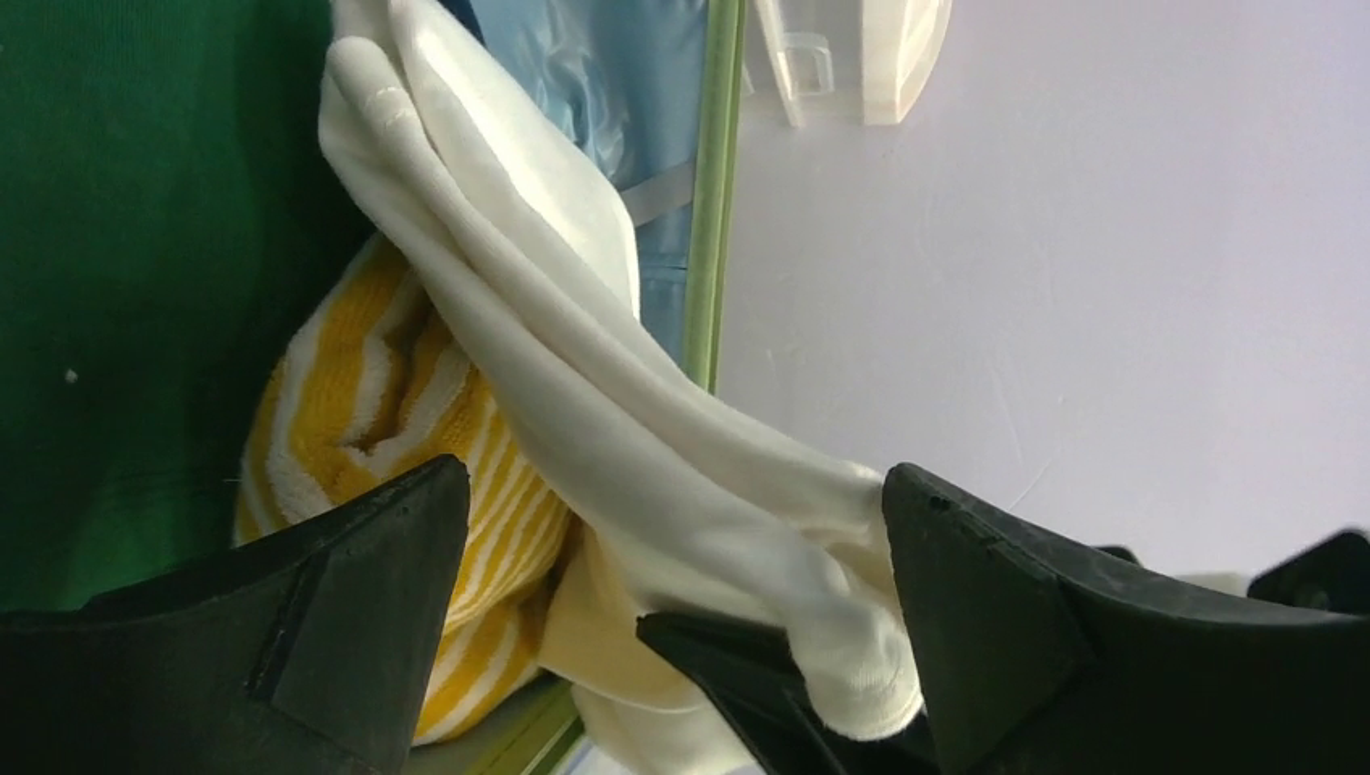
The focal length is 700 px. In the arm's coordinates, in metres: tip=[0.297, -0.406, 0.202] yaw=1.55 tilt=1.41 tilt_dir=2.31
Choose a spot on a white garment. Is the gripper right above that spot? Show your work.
White garment: pixel (716, 504)
Spot straight below the gripper: (673, 475)
Gap right in the picture ≈ -0.010 m (measured parallel to the ground, though from here the point appears right of the landing spot)
Gap up in the picture ≈ -0.003 m
Picture right, in the arm's axes = (cos(yaw), sin(yaw)) = (cos(1.55), sin(1.55)) = (0.021, 1.000)
Picture up, in the arm's axes = (-sin(yaw), cos(yaw)) = (-1.000, 0.021)
Move = gap right · picture right + gap up · picture up = -0.010 · (0.021, 1.000) + (-0.003) · (-1.000, 0.021) = (0.003, -0.010) m
New position = tip + move = (0.297, -0.406) + (0.003, -0.010) = (0.300, -0.416) m
Distance to move = √(0.003² + (-0.010)²) = 0.010 m
Lined up (within 0.02 m)? 0.010 < 0.02, so yes
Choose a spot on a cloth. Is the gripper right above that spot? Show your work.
Cloth: pixel (378, 402)
Spot straight below the gripper: (673, 475)
Gap right in the picture ≈ -0.012 m
Gap up in the picture ≈ 0.016 m
Picture right, in the arm's axes = (cos(yaw), sin(yaw)) = (cos(1.55), sin(1.55)) = (0.021, 1.000)
Picture up, in the arm's axes = (-sin(yaw), cos(yaw)) = (-1.000, 0.021)
Move = gap right · picture right + gap up · picture up = -0.012 · (0.021, 1.000) + 0.016 · (-1.000, 0.021) = (-0.016, -0.012) m
New position = tip + move = (0.297, -0.406) + (-0.016, -0.012) = (0.281, -0.418) m
Distance to move = √((-0.016)² + (-0.012)²) = 0.02000 m
Lined up (within 0.02 m)? 0.02000 ≥ 0.02, so no
